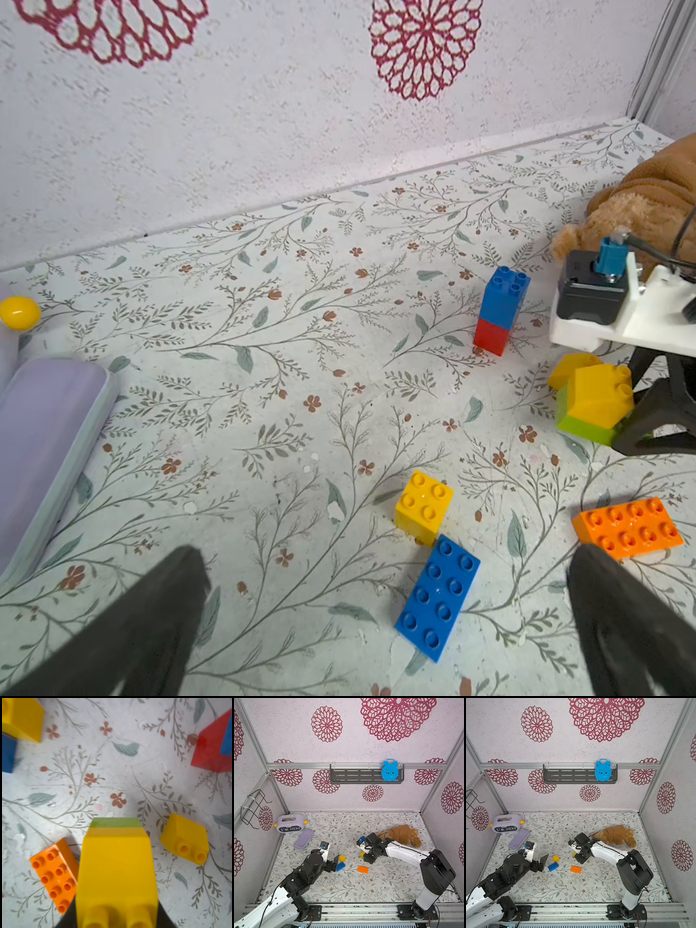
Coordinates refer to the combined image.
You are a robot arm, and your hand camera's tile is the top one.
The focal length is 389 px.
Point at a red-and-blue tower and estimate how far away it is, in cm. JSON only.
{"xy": [499, 314], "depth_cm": 35.9}
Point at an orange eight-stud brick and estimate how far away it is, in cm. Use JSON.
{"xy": [627, 530], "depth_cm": 28.4}
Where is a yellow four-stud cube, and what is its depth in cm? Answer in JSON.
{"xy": [423, 505], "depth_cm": 27.0}
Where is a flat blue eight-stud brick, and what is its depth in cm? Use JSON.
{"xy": [439, 596], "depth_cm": 25.5}
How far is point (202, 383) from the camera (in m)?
0.38
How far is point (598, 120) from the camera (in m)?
0.73
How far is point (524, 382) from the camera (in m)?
0.38
